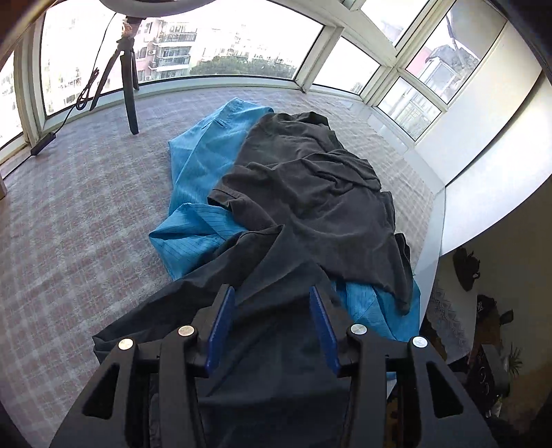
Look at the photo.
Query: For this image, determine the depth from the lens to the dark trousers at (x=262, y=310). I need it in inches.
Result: 6.6 inches
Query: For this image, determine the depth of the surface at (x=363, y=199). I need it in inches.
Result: 11.3 inches
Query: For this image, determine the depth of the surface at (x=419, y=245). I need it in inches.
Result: 17.4 inches
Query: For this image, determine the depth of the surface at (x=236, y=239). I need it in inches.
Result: 8.0 inches
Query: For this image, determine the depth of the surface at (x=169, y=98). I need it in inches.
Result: 15.1 inches
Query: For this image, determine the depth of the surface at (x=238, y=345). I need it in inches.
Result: 6.4 inches
